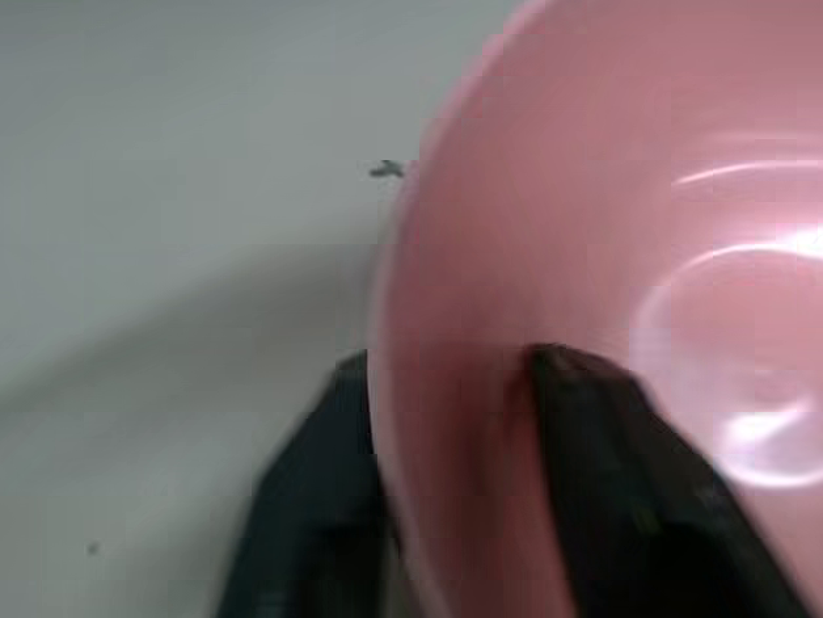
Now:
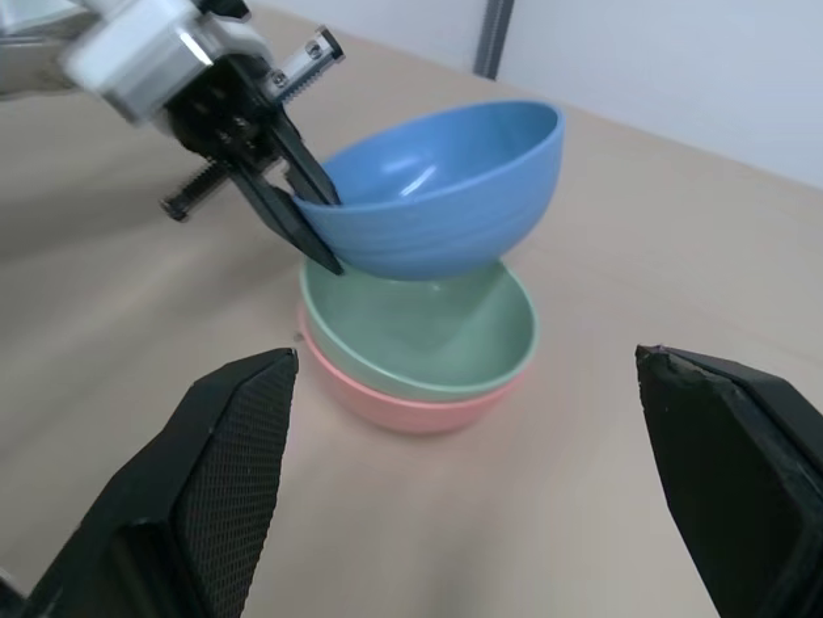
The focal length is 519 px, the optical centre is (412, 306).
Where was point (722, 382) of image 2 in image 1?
on the gripper
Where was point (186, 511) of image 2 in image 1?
on the gripper
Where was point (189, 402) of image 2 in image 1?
on the gripper
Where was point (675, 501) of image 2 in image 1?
on the gripper
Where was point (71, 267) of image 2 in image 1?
out of view
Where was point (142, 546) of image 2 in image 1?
on the gripper
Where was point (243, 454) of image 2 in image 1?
on the gripper
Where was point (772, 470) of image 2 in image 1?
on the gripper
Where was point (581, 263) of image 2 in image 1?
out of view
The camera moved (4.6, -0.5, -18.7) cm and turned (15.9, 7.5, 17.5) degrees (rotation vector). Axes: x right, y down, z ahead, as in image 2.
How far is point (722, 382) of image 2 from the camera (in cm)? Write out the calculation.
Same point in image 1: it moves with the camera, so can't triangulate
Estimated depth ≈ 7.4 cm
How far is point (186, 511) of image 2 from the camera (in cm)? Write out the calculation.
Same point in image 1: it moves with the camera, so can't triangulate
Estimated depth ≈ 5.9 cm
